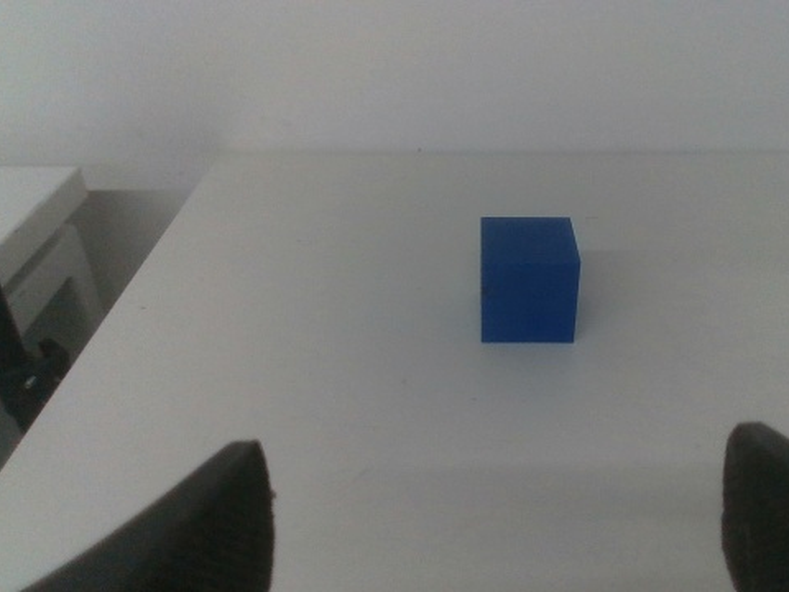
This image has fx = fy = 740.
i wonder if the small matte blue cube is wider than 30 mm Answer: yes
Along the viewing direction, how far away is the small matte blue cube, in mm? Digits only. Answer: 378
